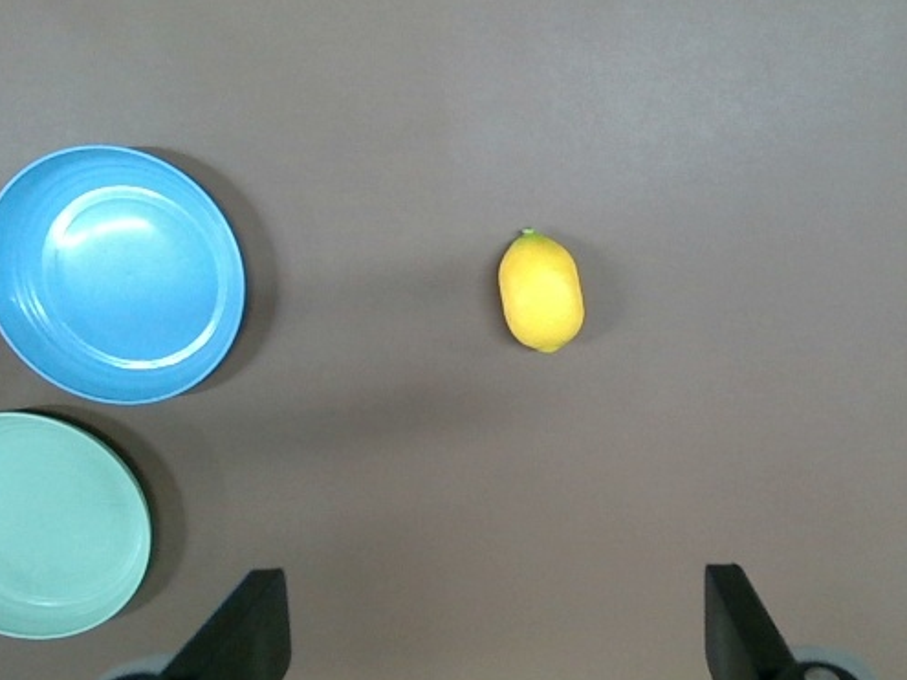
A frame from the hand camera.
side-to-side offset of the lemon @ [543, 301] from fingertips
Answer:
The horizontal offset in the image from the tool tip to the lemon @ [543, 301] is 0.013 m to the right.
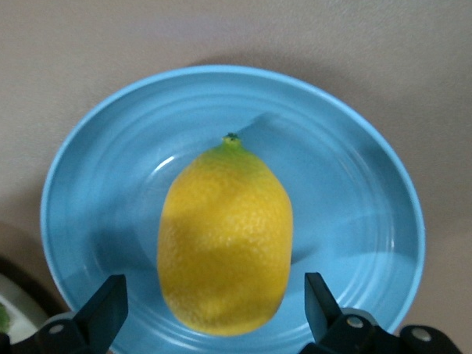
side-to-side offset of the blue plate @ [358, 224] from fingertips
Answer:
The horizontal offset in the image from the tool tip to the blue plate @ [358, 224] is 0.076 m to the right.
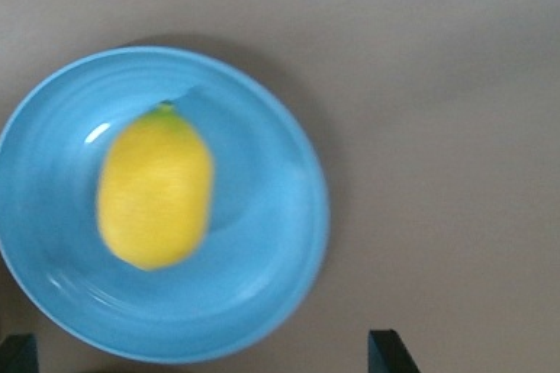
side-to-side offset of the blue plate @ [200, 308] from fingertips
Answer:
The horizontal offset in the image from the tool tip to the blue plate @ [200, 308] is 0.014 m to the left.
